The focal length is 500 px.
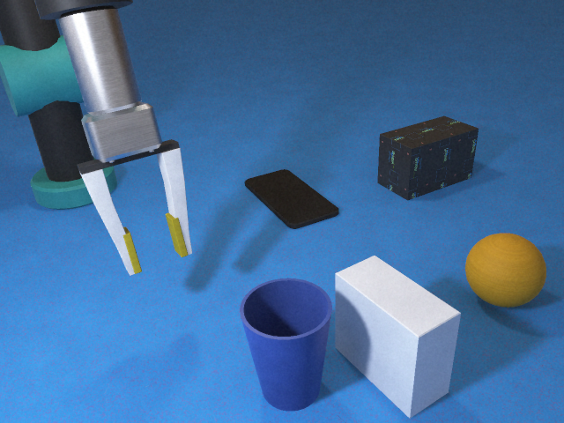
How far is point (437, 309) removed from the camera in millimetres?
383

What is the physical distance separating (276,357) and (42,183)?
0.530 m

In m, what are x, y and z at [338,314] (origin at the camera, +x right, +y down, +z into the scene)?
(0.050, 0.091, 0.446)

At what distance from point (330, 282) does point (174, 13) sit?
219.1cm

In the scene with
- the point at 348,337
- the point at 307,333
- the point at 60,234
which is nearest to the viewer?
the point at 307,333

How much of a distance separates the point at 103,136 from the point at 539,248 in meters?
0.495

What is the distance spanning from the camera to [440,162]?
2.320ft

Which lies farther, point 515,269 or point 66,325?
point 66,325

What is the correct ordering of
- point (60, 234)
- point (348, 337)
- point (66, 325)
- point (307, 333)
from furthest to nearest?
point (60, 234), point (66, 325), point (348, 337), point (307, 333)

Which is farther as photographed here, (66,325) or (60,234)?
(60,234)

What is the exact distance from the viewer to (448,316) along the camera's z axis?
0.375 metres

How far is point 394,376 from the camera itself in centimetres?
40.2

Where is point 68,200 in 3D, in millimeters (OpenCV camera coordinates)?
(-313, -16, 730)

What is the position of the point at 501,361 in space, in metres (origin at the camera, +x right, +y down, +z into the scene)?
(0.194, 0.133, 0.449)

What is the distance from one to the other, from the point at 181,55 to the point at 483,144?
1.070m

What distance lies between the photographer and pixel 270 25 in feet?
6.484

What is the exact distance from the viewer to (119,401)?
0.431 m

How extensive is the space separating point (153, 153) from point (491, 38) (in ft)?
4.659

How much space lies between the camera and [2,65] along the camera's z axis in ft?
2.081

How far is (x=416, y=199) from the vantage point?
709 mm

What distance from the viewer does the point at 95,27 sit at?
1.252 feet

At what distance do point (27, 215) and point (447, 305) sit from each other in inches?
24.03
